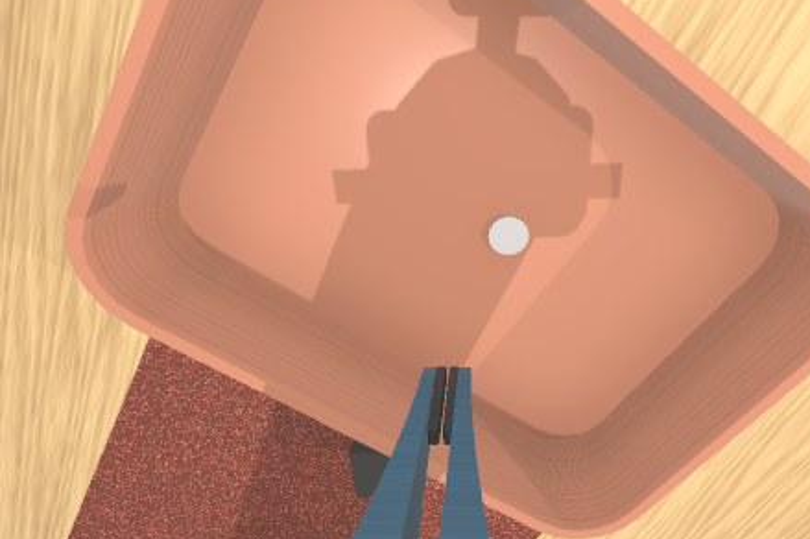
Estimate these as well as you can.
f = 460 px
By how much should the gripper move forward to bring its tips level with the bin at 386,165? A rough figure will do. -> About 10 cm.
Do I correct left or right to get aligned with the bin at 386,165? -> Left, judging by the image.
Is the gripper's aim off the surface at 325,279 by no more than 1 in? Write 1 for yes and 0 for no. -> 0
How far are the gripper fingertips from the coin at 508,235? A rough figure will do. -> 11 cm.
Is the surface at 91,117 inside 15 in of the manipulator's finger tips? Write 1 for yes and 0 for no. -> 1
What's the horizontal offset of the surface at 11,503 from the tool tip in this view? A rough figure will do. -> 28 cm to the left to line up with the surface at 11,503.
